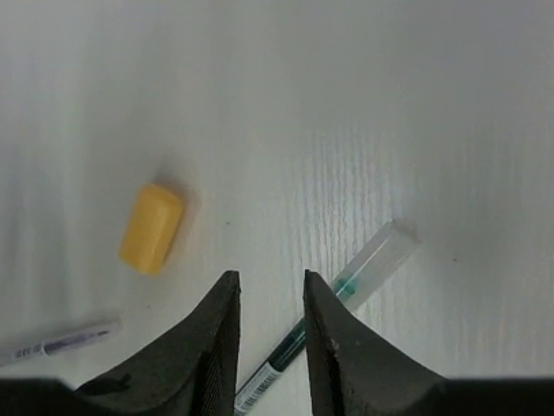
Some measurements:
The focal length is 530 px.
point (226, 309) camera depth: 0.12 m
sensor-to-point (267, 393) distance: 0.25 m
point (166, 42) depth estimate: 0.26 m
